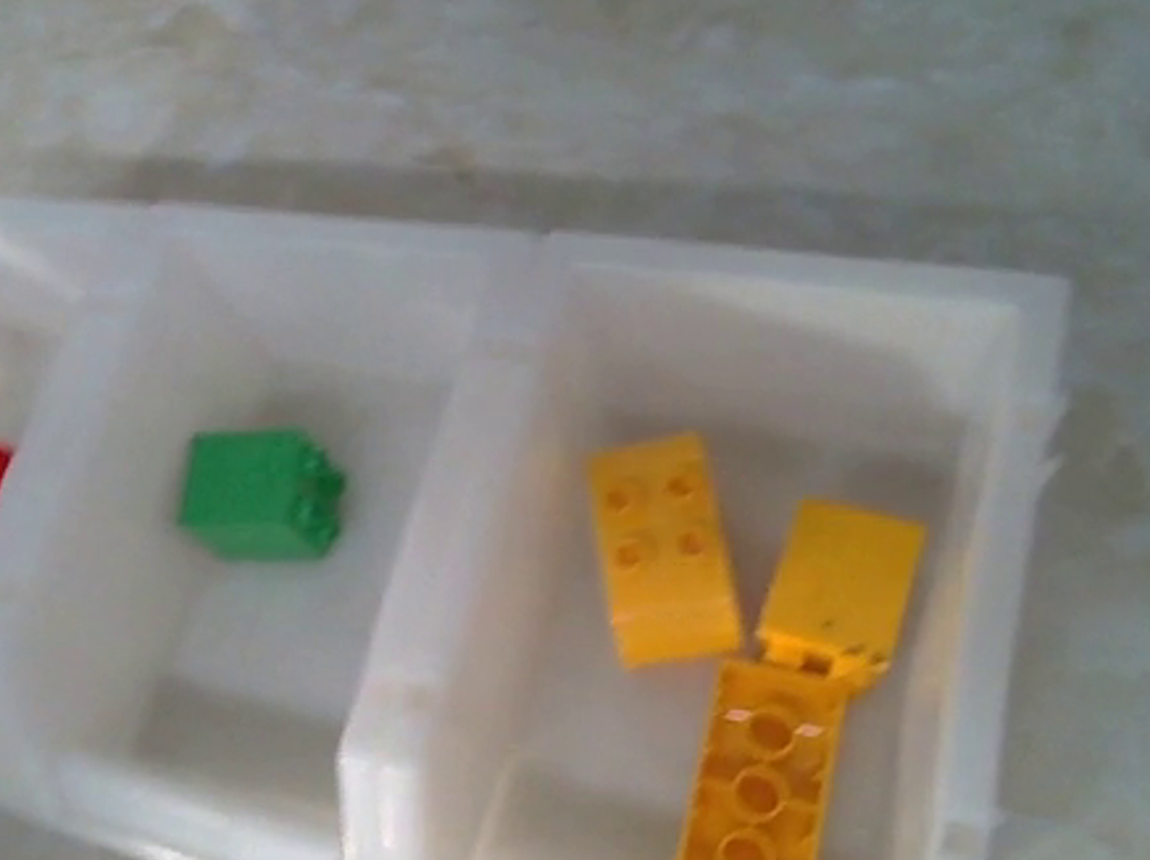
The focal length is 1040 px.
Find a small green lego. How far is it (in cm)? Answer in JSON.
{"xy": [261, 490], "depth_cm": 31.5}
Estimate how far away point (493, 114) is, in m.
0.383
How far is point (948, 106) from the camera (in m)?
0.331
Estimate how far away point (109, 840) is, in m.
0.294
